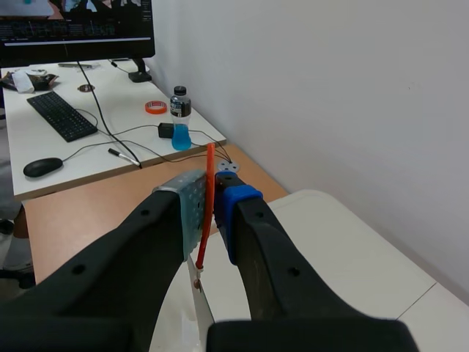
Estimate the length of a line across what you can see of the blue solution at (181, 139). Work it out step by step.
True size ≈ 9.2 cm
Opposite edges: (181, 124), (181, 149)
Size in pixels = 149 - 124 = 25 px
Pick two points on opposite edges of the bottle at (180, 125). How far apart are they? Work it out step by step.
True size ≈ 22.4 cm
Opposite edges: (180, 86), (181, 149)
Size in pixels = √((181 - 180)² + (149 - 86)²) = 63 px
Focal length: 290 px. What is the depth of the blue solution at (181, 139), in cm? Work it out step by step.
Depth = focal length × true size / size in pixels = 290 × 9.2 / 25 = 106.7 cm
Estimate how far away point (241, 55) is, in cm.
90.5
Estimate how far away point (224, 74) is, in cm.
101.6
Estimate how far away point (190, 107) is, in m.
0.944
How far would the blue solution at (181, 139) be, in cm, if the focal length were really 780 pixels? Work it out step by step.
Depth = focal length × true size / size in pixels = 780 × 9.2 / 25 = 287.0 cm
